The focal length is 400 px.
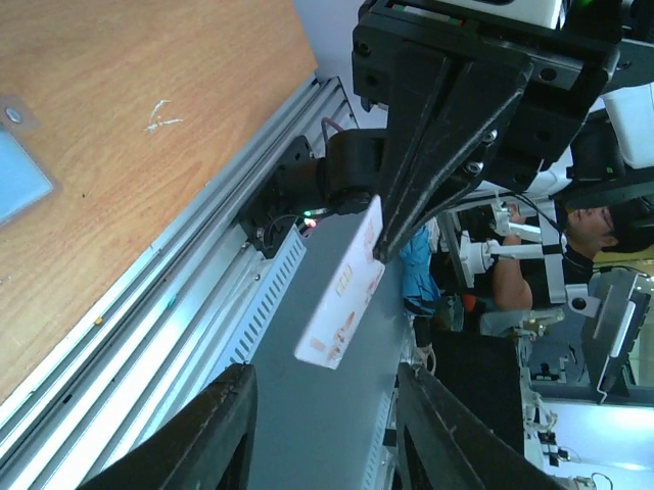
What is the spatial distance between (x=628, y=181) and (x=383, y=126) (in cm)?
44.9

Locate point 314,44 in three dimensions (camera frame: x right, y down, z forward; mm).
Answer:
(-16, -336, 677)

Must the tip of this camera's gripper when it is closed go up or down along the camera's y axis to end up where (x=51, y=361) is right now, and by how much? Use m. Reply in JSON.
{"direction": "down", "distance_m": 0.046}

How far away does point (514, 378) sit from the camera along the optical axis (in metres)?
1.39

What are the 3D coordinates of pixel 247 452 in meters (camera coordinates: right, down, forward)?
(-0.018, 0.049, 0.092)

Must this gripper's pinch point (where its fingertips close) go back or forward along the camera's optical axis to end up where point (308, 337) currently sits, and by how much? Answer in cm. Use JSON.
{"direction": "forward", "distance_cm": 1.9}

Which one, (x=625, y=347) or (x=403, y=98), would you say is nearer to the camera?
(x=403, y=98)

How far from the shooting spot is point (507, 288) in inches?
63.69

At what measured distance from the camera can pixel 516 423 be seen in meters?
1.26

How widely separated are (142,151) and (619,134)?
0.40 meters

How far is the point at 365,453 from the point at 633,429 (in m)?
3.43

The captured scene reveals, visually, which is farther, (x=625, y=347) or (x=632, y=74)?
(x=625, y=347)

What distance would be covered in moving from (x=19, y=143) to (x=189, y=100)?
181 millimetres

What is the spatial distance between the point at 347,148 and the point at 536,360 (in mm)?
3668

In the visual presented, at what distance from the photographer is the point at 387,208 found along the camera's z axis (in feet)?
0.48

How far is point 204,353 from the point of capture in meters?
0.38

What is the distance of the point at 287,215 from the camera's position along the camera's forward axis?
500 millimetres

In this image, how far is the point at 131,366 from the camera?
313 millimetres

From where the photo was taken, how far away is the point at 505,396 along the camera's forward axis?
1.34 metres

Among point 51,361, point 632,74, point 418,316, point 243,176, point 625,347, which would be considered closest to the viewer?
point 632,74

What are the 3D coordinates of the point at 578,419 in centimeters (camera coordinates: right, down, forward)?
(199.4, 138.5, 309.6)

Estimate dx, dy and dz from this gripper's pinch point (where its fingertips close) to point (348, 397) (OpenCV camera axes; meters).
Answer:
(0.038, 0.206, 0.518)

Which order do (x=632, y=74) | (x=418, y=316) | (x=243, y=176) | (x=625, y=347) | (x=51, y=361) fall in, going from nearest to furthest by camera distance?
(x=632, y=74) < (x=51, y=361) < (x=243, y=176) < (x=625, y=347) < (x=418, y=316)

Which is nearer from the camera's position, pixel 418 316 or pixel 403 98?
pixel 403 98

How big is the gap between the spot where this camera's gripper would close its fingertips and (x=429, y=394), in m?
0.03

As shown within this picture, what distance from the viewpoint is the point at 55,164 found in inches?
10.97

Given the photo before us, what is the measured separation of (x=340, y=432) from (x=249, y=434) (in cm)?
54.2
